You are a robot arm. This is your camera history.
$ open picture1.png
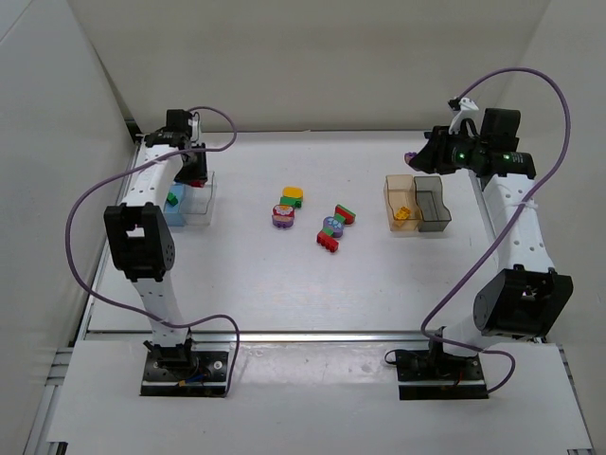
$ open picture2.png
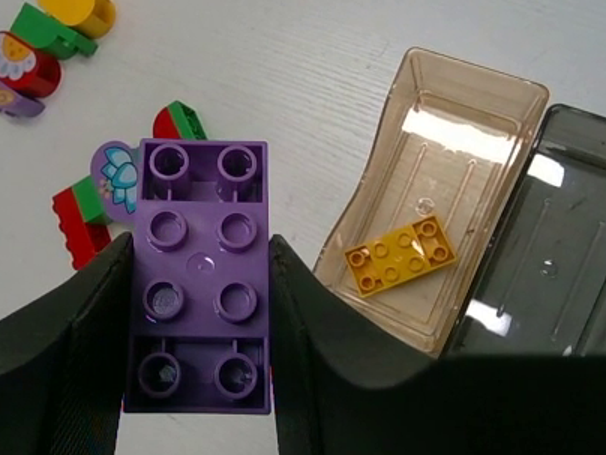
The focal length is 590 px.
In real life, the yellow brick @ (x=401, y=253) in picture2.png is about 63mm long.
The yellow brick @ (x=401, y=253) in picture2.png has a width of 32mm.
